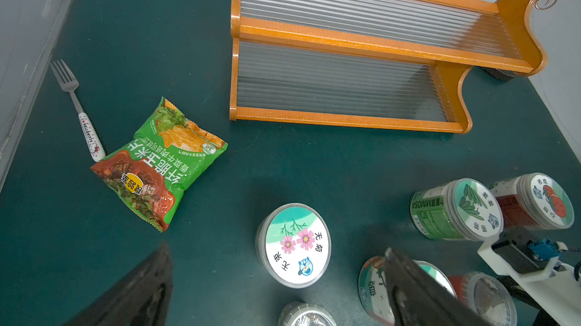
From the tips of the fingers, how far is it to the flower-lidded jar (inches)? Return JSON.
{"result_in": 6.3}
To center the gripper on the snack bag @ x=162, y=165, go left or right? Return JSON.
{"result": "left"}
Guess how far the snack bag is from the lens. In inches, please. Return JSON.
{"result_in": 11.3}
